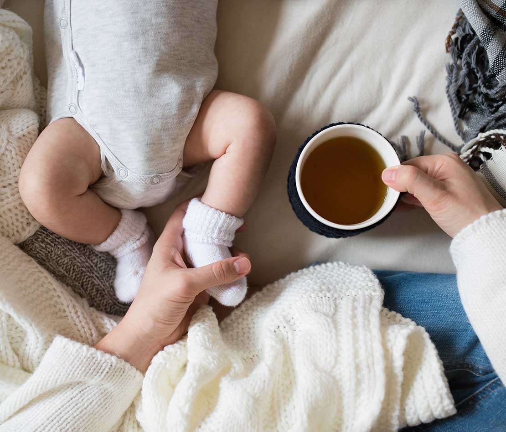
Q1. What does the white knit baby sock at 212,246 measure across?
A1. About 5.6 centimeters.

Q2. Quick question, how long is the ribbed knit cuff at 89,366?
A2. About 8.2 centimeters.

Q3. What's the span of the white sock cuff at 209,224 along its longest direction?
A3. About 4.6 centimeters.

